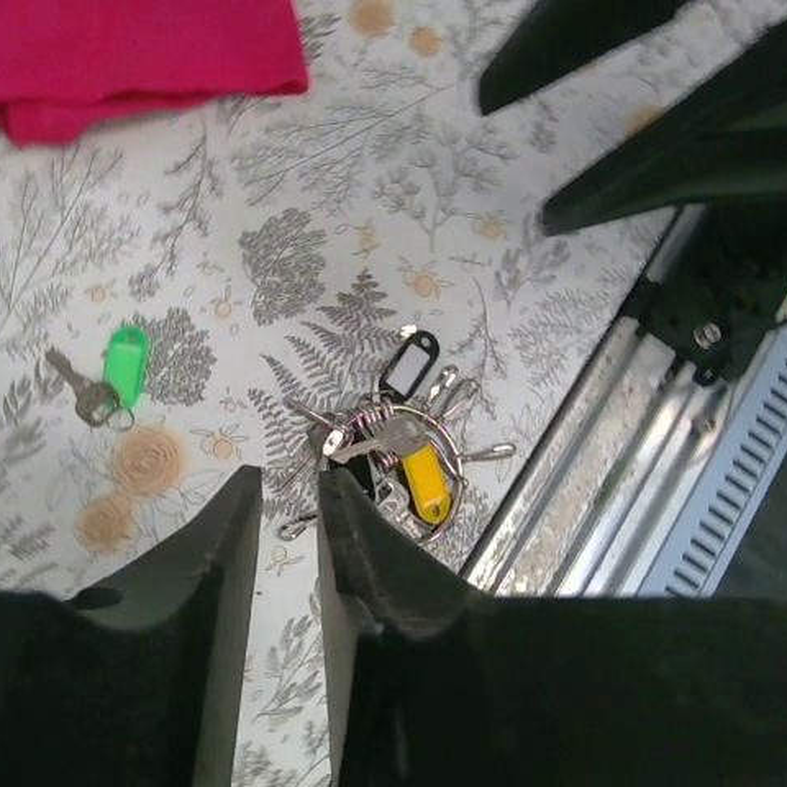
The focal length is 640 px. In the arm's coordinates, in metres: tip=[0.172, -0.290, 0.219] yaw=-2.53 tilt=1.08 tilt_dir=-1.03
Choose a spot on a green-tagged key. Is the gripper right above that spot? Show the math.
Green-tagged key: pixel (130, 345)
Going straight down, the gripper lands at: (239, 509)
Gap right in the image ~ -0.064 m
Gap up in the image ~ 0.090 m
Image right, in the arm's axes = (cos(yaw), sin(yaw)) = (cos(-2.53), sin(-2.53)) = (-0.819, -0.574)
Image up, in the arm's axes = (-sin(yaw), cos(yaw)) = (0.574, -0.819)
Move = gap right * image right + gap up * image up = -0.064 * (-0.819, -0.574) + 0.090 * (0.574, -0.819) = (0.104, -0.037) m
Goal = tip + move = (0.172, -0.290) + (0.104, -0.037) = (0.276, -0.327) m
Distance to move = sqrt(0.104**2 + (-0.037)**2) = 0.110 m
Lined up (within 0.02 m)? 0.110 >= 0.02, so no
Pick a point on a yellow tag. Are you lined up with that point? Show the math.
Yellow tag: pixel (430, 492)
Going straight down, the gripper lands at: (239, 509)
Gap right in the image ~ 0.105 m
Gap up in the image ~ 0.009 m
Image right, in the arm's axes = (cos(yaw), sin(yaw)) = (cos(-2.53), sin(-2.53)) = (-0.819, -0.574)
Image up, in the arm's axes = (-sin(yaw), cos(yaw)) = (0.574, -0.819)
Move = gap right * image right + gap up * image up = 0.105 * (-0.819, -0.574) + 0.009 * (0.574, -0.819) = (-0.081, -0.068) m
Goal = tip + move = (0.172, -0.290) + (-0.081, -0.068) = (0.091, -0.358) m
Distance to move = sqrt((-0.081)**2 + (-0.068)**2) = 0.106 m
Lined up (within 0.02 m)? 0.106 >= 0.02, so no
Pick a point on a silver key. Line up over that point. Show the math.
Silver key: pixel (400, 435)
Going straight down, the gripper lands at: (239, 509)
Gap right in the image ~ 0.088 m
Gap up in the image ~ 0.041 m
Image right, in the arm's axes = (cos(yaw), sin(yaw)) = (cos(-2.53), sin(-2.53)) = (-0.819, -0.574)
Image up, in the arm's axes = (-sin(yaw), cos(yaw)) = (0.574, -0.819)
Move = gap right * image right + gap up * image up = 0.088 * (-0.819, -0.574) + 0.041 * (0.574, -0.819) = (-0.049, -0.084) m
Goal = tip + move = (0.172, -0.290) + (-0.049, -0.084) = (0.123, -0.374) m
Distance to move = sqrt((-0.049)**2 + (-0.084)**2) = 0.097 m
Lined up already (within 0.02 m)? 0.097 >= 0.02, so no
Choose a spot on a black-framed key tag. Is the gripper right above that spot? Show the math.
Black-framed key tag: pixel (415, 359)
Going straight down, the gripper lands at: (239, 509)
Gap right in the image ~ 0.100 m
Gap up in the image ~ 0.087 m
Image right, in the arm's axes = (cos(yaw), sin(yaw)) = (cos(-2.53), sin(-2.53)) = (-0.819, -0.574)
Image up, in the arm's axes = (-sin(yaw), cos(yaw)) = (0.574, -0.819)
Move = gap right * image right + gap up * image up = 0.100 * (-0.819, -0.574) + 0.087 * (0.574, -0.819) = (-0.032, -0.129) m
Goal = tip + move = (0.172, -0.290) + (-0.032, -0.129) = (0.140, -0.419) m
Distance to move = sqrt((-0.032)**2 + (-0.129)**2) = 0.133 m
Lined up (within 0.02 m)? 0.133 >= 0.02, so no
